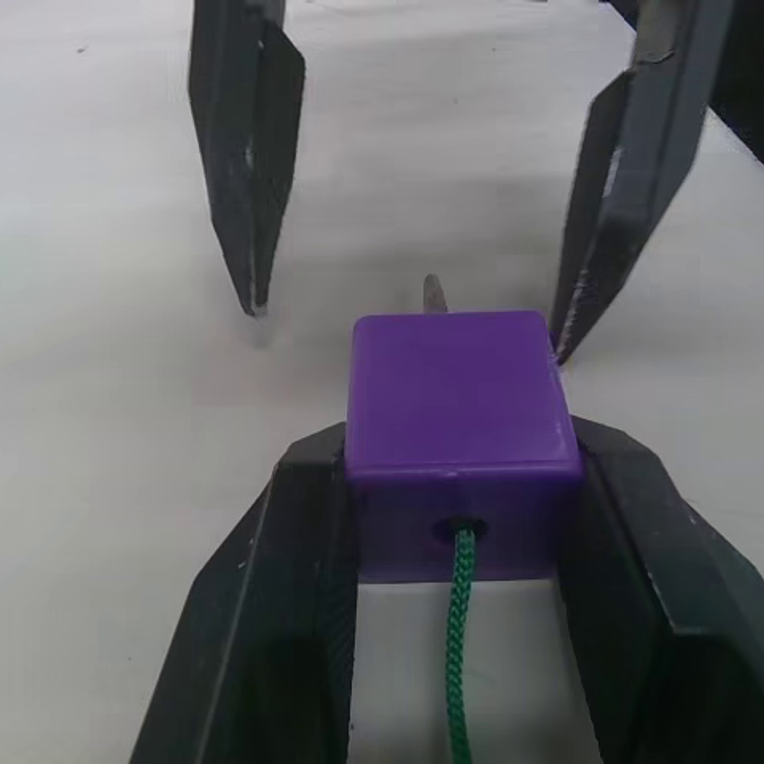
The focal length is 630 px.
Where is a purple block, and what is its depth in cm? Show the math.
Location: (462, 430)
Endpoints: (344, 449), (576, 443)
Apparent span = √((576 − 344)² + (449 − 443)²) = 232 px
Physical span ≈ 2.8 cm
Distance = focal length × physical span ÷ apparent span = 630 × 2.8 ÷ 232 = 7.6 cm
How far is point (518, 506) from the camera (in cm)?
7.9
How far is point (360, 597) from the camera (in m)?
0.09
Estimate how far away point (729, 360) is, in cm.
11.7
